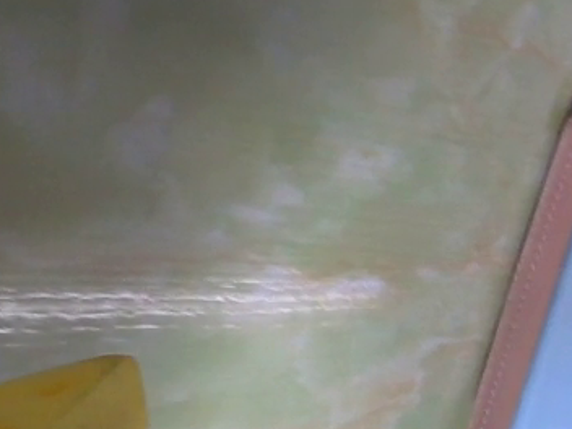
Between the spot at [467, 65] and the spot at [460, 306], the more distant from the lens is the spot at [460, 306].
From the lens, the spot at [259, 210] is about 5.5 inches away.
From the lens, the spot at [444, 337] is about 6.9 inches away.
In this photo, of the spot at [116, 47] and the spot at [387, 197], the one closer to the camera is the spot at [116, 47].
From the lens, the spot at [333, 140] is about 5.5 inches away.
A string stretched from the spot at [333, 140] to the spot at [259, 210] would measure 0.9 inches.
